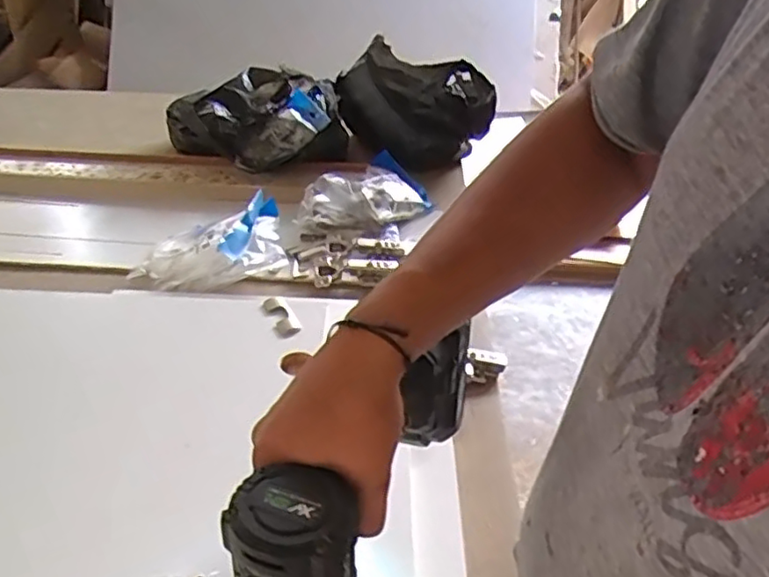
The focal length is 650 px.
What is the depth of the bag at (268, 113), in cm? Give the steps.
Edge pixels: (168, 133), (338, 107)
True span ≈ 30.3 cm
Apparent span = √((338 − 168)² + (133 − 107)²) = 172 px
Distance from the camera = focal length × true span / apparent span = 650 × 30.3 / 172 = 114.5 cm
